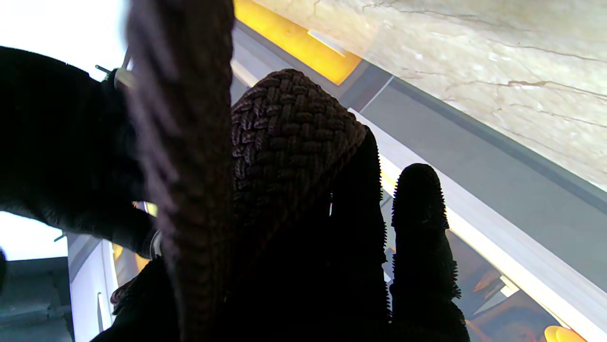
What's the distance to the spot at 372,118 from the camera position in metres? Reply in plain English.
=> The camera's distance to the spot at 372,118 comes out to 0.439 m.
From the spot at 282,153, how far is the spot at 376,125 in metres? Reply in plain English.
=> The straight-line distance between the spot at 282,153 and the spot at 376,125 is 0.378 m.
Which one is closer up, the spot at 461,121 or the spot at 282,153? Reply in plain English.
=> In the comparison between the spot at 461,121 and the spot at 282,153, the closer to the camera is the spot at 282,153.
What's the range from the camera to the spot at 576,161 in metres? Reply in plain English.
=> From where the picture was taken, the spot at 576,161 is about 0.264 m away.
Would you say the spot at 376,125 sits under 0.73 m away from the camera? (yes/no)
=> Yes
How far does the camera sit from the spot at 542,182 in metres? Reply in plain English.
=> Relative to the camera, the spot at 542,182 sits at a depth of 0.307 m.
